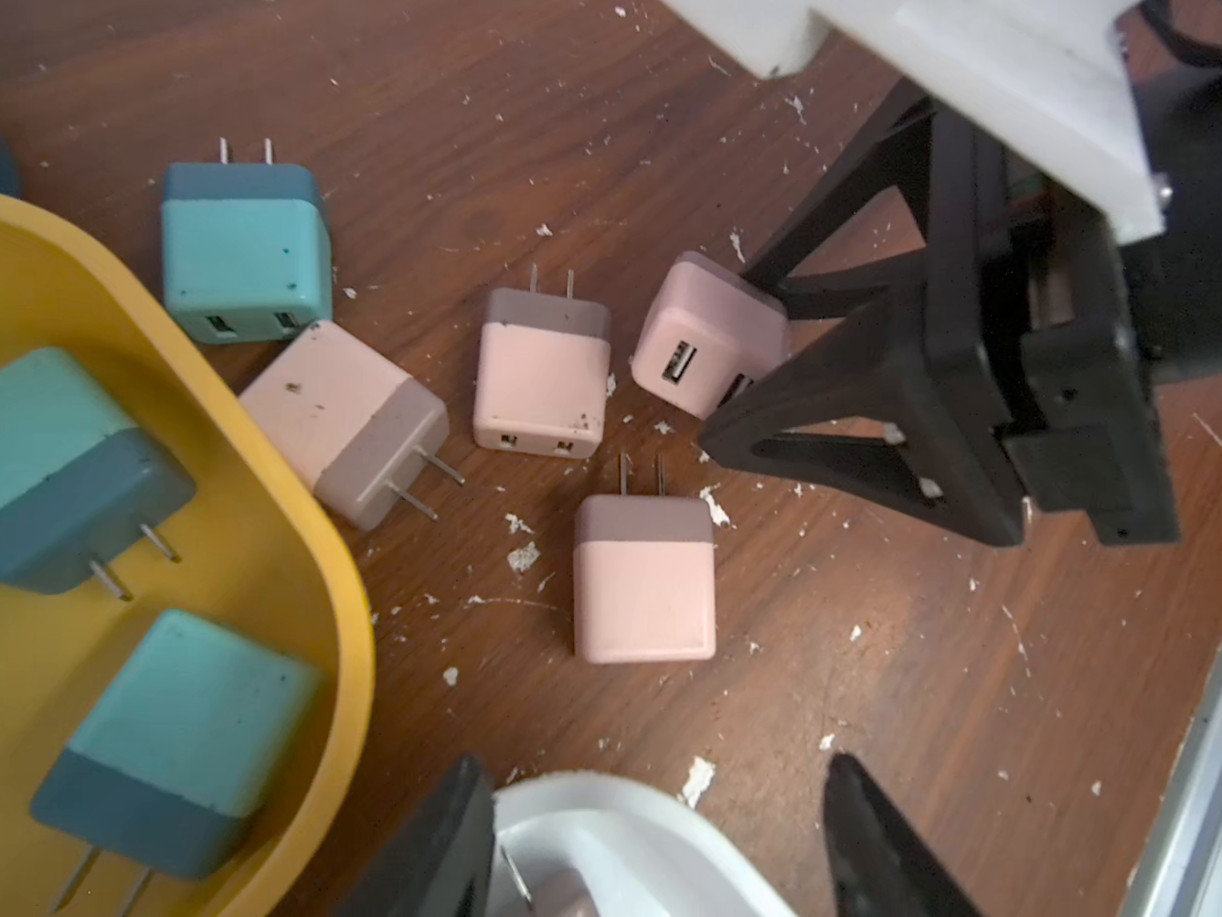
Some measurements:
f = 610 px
The width across the pale blue block seen at <199, 713> works out to 3.9 cm.
From the lens, the pale blue block seen at <199, 713> is about 13.9 cm away.
The camera depth at the teal-blue plug seen at <241, 214> is 18.1 cm.
